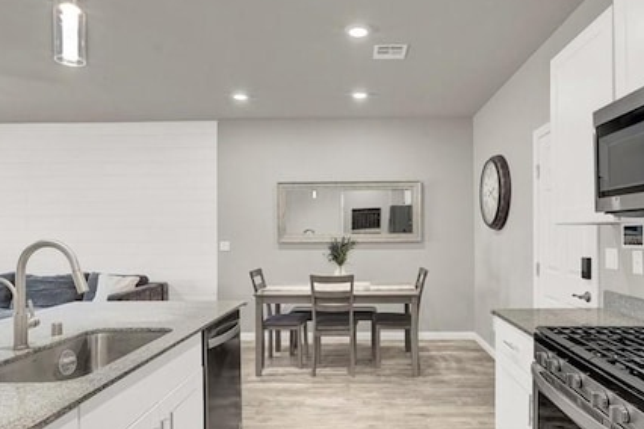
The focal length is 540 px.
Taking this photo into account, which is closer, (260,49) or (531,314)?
(531,314)

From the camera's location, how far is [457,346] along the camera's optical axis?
5.67 metres

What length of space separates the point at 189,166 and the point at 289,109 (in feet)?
4.87

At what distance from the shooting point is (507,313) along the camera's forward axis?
2.58m

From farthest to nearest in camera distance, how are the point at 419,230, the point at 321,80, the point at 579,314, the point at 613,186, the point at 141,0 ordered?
the point at 419,230
the point at 321,80
the point at 141,0
the point at 579,314
the point at 613,186

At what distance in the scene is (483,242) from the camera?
567 centimetres

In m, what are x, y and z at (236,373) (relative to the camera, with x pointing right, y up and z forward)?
(-0.48, -0.90, 3.03)

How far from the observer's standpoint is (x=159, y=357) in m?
1.99

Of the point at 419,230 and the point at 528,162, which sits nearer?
the point at 528,162

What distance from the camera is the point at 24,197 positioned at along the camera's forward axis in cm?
660

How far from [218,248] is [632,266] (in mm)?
4807

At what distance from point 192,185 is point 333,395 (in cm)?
333

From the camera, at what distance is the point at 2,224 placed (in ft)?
21.7

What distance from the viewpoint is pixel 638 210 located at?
172cm

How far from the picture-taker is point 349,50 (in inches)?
154

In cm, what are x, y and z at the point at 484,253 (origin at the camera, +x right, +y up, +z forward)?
(174, -41, 561)

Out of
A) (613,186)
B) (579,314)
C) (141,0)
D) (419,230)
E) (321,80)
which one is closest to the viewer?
(613,186)

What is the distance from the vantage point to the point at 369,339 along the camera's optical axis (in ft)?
19.9

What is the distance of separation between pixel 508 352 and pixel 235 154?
15.0ft

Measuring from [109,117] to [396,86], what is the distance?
3.39m

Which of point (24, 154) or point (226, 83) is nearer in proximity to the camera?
point (226, 83)

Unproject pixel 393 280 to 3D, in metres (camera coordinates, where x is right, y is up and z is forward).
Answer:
(0.84, -0.76, 6.15)

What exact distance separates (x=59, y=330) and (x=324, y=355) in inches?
138
